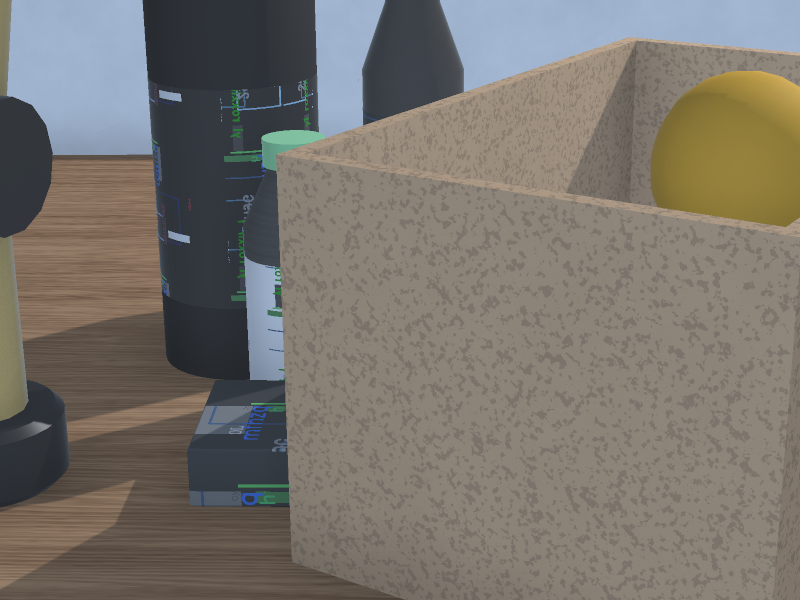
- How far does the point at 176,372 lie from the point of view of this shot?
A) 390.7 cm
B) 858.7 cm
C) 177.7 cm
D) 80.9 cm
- D) 80.9 cm
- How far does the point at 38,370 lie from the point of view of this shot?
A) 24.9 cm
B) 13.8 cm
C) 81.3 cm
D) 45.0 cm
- C) 81.3 cm
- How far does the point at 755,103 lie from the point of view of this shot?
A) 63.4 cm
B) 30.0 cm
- A) 63.4 cm
